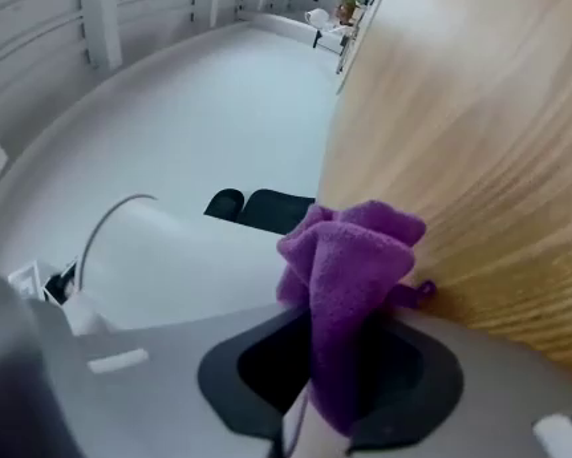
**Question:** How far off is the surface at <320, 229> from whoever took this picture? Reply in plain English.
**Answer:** Around 9.4 cm.

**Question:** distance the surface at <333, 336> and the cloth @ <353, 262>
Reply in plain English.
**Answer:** Around 3.5 cm.

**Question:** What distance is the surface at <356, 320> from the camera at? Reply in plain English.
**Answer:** It's roughly 8.2 cm from the lens.

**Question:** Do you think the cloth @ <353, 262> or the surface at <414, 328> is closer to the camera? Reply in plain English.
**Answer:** The surface at <414, 328>, I think.

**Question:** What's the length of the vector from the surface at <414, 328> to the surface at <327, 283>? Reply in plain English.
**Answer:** I'd say 4.0 cm.

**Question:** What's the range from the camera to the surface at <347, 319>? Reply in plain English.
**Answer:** That's 8.2 cm.

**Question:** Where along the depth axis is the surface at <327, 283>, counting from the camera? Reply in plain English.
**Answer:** Looks like 8.6 cm.

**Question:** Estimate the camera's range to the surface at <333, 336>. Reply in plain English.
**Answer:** 8.4 cm, roughly.

